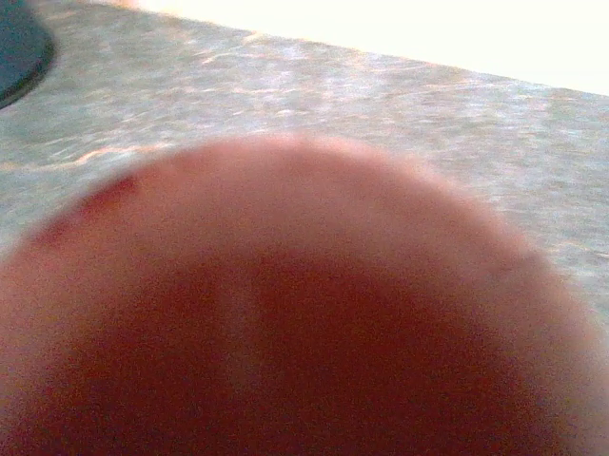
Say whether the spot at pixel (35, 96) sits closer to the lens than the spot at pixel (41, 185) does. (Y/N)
N

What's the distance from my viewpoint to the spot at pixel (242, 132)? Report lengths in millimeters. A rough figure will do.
416 mm

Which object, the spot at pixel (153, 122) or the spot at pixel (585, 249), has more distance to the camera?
the spot at pixel (153, 122)

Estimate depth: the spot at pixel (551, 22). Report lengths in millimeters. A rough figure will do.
434 mm

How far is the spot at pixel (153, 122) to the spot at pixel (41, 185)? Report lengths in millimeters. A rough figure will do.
130 mm

